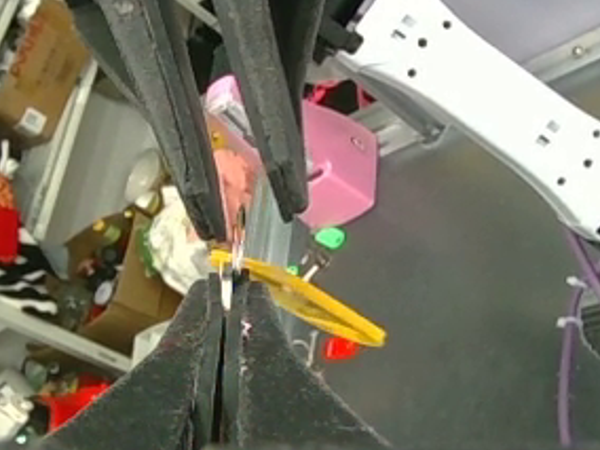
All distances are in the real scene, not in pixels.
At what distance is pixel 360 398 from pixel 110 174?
2187mm

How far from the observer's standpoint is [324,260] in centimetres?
92.4

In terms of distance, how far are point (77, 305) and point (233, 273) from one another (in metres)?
2.17

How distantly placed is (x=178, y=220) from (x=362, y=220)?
1345 mm

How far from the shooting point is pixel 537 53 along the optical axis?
0.83m

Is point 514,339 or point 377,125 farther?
point 377,125

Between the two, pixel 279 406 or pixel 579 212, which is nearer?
pixel 279 406

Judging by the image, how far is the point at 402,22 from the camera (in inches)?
18.98

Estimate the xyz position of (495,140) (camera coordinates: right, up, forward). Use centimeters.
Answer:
(11.5, 5.0, 49.4)

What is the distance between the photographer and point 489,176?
805 mm

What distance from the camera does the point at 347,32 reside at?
0.47 m

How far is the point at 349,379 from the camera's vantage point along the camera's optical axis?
32.19 inches

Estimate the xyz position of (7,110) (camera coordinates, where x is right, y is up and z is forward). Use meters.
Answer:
(-0.792, 0.309, 2.202)

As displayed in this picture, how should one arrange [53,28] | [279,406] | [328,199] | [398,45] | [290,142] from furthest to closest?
[53,28]
[328,199]
[398,45]
[290,142]
[279,406]

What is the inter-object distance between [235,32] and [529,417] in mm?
590

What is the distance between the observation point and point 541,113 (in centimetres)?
49.1

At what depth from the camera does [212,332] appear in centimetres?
11.3

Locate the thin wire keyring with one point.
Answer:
(229, 277)
